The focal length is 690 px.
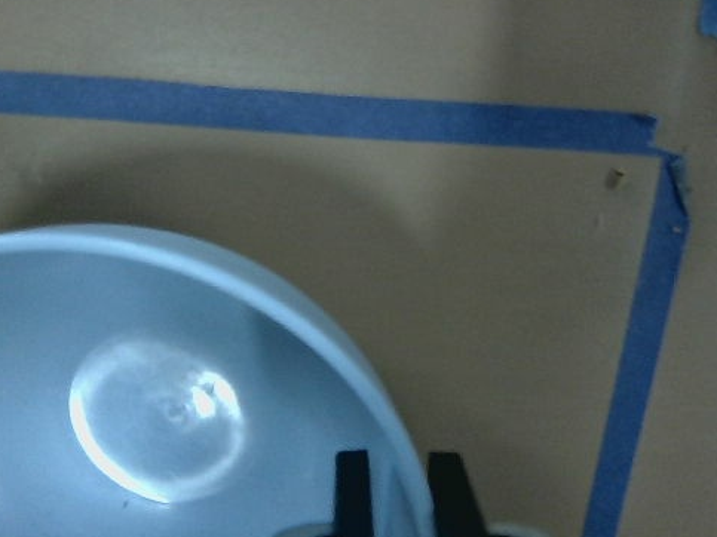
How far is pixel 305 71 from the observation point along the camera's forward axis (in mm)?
158

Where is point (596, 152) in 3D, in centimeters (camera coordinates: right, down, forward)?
(5.7, -2.8, 16.3)

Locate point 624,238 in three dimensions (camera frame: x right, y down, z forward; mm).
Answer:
(66, -8, 170)

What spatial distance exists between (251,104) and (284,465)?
0.09 meters

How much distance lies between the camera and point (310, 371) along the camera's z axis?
6.71 inches

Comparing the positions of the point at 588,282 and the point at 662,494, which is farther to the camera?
the point at 662,494

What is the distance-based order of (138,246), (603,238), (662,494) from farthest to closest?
(662,494)
(603,238)
(138,246)

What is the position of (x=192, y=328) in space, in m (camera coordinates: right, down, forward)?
(-0.042, 0.015, 0.173)

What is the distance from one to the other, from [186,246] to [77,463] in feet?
0.24

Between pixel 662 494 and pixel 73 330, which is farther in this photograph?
pixel 662 494

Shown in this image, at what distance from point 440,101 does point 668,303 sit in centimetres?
7.9

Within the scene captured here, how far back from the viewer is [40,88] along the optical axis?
0.16m

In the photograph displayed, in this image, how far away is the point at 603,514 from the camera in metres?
0.20

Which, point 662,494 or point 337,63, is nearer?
point 337,63

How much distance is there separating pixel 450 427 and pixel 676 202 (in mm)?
82

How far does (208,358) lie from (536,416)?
0.291 feet

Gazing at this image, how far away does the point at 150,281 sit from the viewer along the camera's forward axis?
6.49 inches

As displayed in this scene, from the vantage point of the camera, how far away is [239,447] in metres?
0.19

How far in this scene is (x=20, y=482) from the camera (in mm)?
182

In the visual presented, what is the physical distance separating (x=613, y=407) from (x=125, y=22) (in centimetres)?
15.7

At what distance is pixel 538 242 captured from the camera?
0.17 meters

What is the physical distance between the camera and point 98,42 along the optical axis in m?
0.16

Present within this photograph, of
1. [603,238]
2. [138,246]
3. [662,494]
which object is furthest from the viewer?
[662,494]
